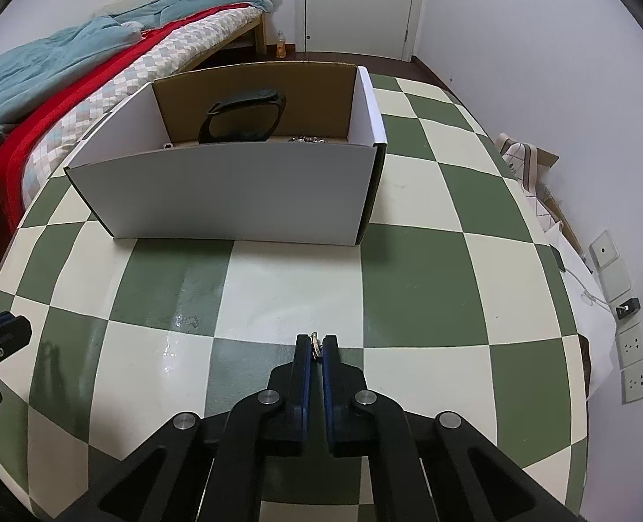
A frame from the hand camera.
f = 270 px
[INFO] camera-to-point at (138,430) distance: 95 mm
[INFO] the point at (433,117) depth estimate: 264 mm
[INFO] depth order the point at (294,62) vs the point at (113,208) - farther: the point at (294,62)
